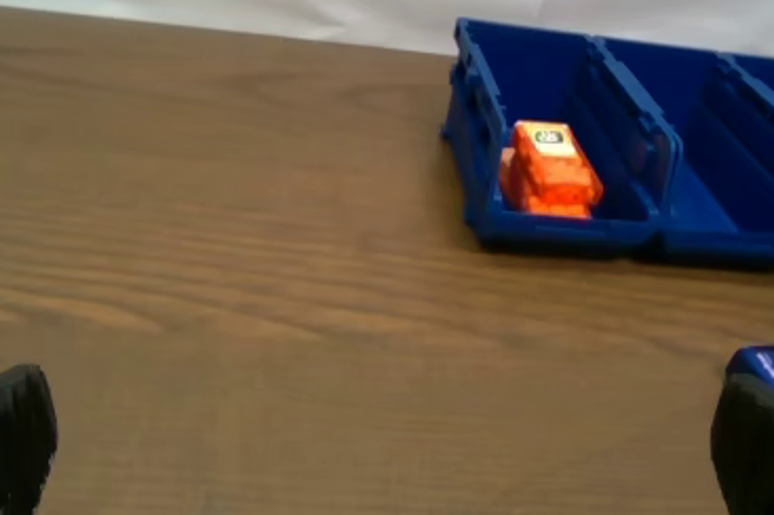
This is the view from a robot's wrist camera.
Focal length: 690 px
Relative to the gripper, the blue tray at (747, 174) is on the right.
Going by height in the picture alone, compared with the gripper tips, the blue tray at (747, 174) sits higher.
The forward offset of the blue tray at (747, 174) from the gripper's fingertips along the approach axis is 32.9 centimeters.
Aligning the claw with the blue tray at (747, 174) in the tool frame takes 22.1 centimeters right and 12.7 centimeters down.
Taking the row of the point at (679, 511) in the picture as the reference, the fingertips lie above it.
